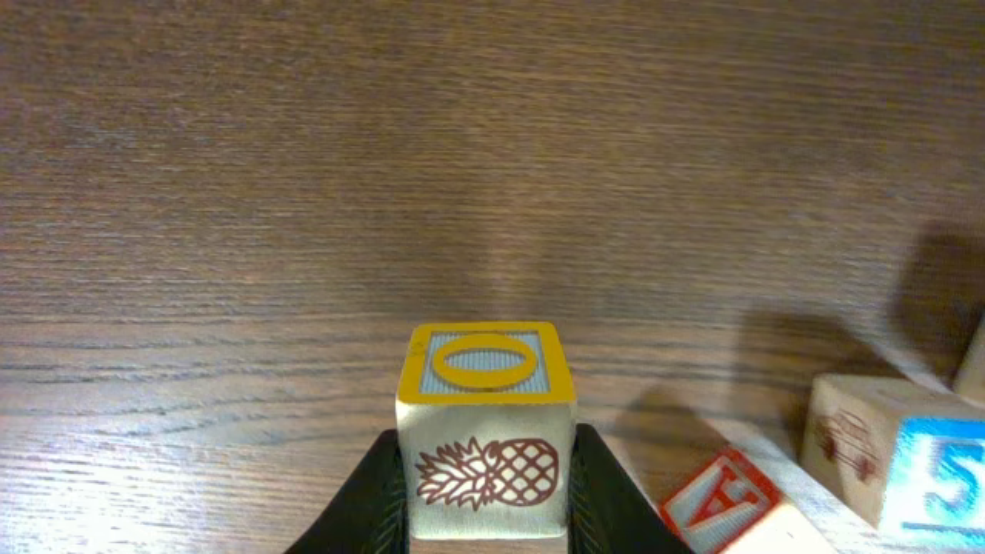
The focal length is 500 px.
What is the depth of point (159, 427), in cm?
14.4
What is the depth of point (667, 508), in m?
0.141
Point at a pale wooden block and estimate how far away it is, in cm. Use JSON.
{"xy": [487, 387], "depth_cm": 8.8}
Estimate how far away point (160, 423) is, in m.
0.144
